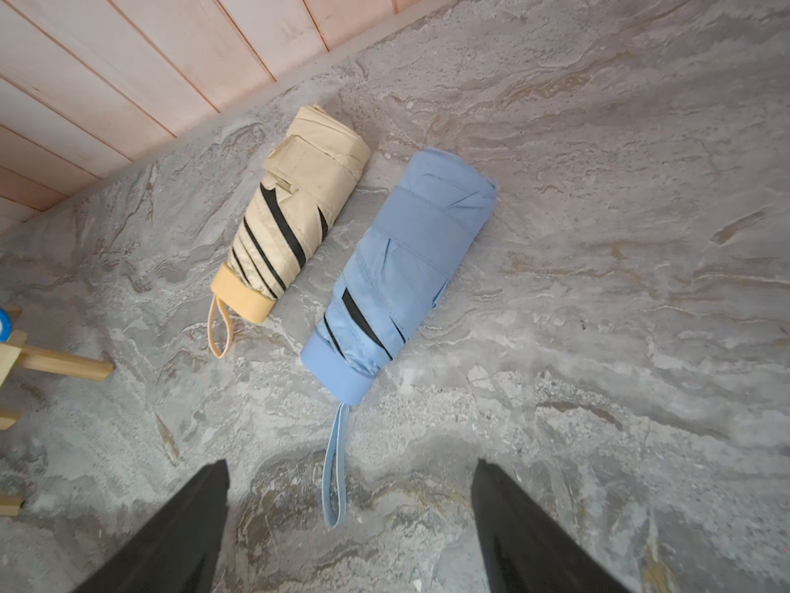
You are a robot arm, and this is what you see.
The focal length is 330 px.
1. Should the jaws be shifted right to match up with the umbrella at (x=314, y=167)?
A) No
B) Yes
A
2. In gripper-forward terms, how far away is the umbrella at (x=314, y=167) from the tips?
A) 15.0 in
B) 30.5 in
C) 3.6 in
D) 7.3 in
D
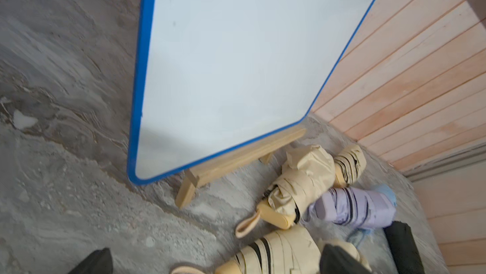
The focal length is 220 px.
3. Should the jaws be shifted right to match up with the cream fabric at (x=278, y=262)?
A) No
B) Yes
B
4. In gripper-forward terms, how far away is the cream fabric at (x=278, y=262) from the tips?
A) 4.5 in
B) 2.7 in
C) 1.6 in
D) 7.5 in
A
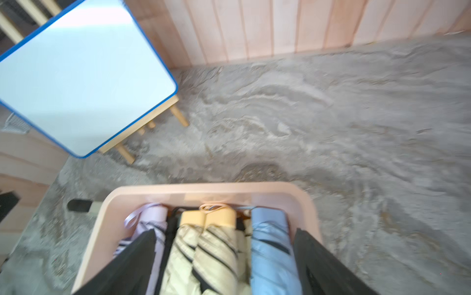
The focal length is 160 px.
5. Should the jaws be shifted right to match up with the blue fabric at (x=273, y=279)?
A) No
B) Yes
B
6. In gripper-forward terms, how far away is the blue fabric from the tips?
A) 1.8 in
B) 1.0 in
A
